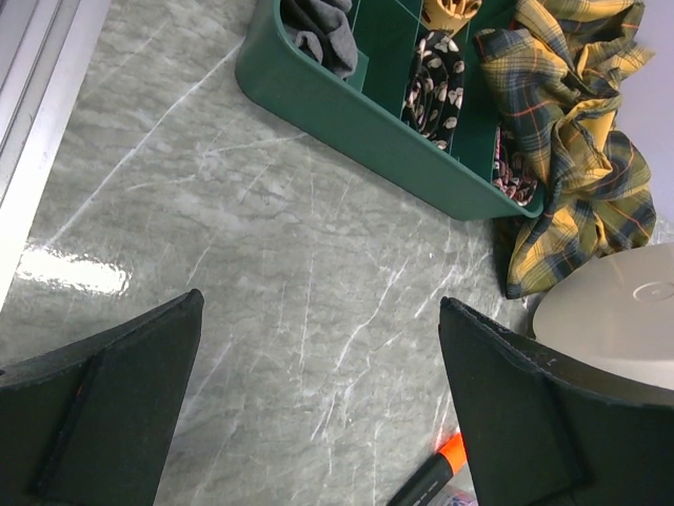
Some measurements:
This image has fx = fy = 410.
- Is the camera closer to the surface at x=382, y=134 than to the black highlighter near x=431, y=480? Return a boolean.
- true
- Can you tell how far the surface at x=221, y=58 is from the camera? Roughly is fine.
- about 309 mm
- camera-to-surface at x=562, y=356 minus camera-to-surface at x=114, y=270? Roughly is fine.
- about -161 mm
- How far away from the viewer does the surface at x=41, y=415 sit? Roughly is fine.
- about 69 mm
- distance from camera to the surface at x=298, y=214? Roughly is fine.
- about 334 mm
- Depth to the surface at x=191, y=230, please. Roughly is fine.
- about 283 mm
